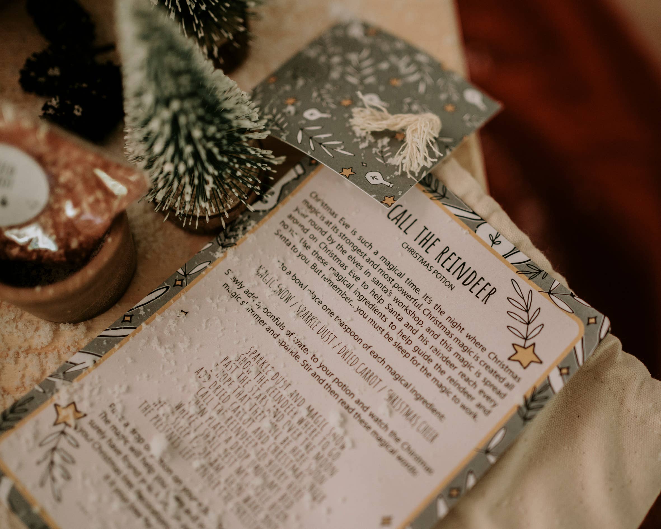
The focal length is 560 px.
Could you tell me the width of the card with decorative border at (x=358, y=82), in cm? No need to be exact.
5cm
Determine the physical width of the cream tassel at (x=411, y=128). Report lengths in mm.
17mm
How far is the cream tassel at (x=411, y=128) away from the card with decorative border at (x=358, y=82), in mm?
32mm
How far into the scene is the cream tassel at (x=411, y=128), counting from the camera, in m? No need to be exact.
0.17m
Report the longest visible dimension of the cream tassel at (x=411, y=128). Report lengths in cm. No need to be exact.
3cm
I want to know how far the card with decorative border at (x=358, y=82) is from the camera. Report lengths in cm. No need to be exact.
19cm
